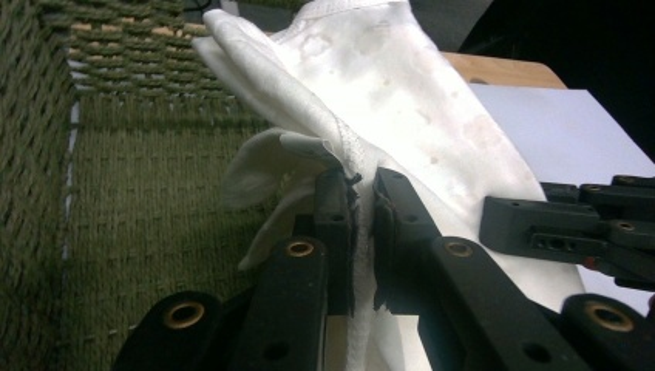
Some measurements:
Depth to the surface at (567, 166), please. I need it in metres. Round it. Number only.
0.46
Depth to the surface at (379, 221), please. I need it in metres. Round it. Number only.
0.09
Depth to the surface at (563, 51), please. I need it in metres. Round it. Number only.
1.23
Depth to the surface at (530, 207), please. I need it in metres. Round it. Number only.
0.12
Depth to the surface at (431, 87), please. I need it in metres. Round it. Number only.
0.15
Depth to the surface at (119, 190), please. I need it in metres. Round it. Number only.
0.24
